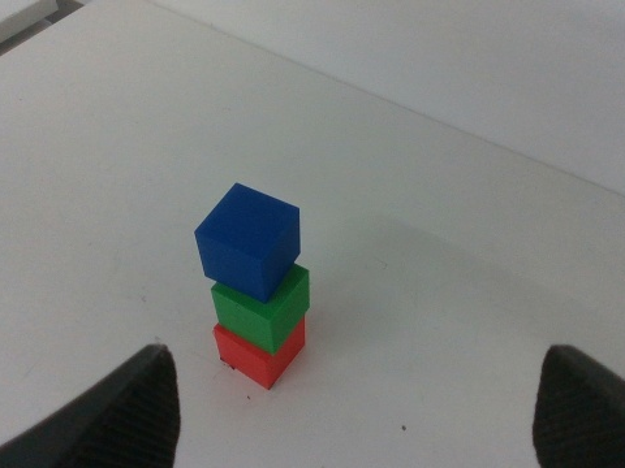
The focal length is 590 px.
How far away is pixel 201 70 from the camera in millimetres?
722

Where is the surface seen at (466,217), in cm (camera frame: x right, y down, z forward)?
(15.4, -1.6, 58.7)

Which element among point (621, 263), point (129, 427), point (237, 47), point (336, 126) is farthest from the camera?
point (237, 47)

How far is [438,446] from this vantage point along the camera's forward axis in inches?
17.19

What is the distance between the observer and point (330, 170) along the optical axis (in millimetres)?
622

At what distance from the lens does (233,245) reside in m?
0.364

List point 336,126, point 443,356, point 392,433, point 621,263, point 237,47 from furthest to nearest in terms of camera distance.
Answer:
point 237,47 → point 336,126 → point 621,263 → point 443,356 → point 392,433

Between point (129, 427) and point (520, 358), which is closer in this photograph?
point (129, 427)

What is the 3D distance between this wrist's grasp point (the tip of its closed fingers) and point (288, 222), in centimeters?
26.2

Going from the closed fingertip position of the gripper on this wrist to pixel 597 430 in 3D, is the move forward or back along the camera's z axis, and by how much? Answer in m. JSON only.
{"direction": "back", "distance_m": 0.024}

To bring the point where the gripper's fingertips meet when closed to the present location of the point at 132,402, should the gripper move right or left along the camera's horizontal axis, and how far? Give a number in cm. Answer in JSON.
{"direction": "left", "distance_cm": 3.7}

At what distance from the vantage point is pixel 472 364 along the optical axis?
482mm

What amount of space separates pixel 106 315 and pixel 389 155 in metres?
0.334

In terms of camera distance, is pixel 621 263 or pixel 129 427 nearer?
pixel 129 427

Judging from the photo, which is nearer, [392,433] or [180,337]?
[392,433]

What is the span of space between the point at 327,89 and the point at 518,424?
0.434 m

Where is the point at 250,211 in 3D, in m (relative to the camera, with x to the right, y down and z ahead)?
(-0.040, -0.015, 0.382)

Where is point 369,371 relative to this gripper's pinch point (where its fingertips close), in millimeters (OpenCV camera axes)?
(37, 78, 355)

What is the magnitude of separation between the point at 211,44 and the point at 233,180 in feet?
0.798

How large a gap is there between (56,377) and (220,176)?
0.822 feet

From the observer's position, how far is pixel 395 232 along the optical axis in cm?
57.2

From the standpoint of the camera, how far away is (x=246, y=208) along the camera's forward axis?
0.382 meters

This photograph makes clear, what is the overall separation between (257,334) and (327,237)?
0.173 m

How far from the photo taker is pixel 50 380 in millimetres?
459

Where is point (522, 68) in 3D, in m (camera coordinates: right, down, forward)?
(0.203, -0.160, 0.568)

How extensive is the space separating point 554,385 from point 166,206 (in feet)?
1.669

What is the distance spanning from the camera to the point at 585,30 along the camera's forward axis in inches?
20.25
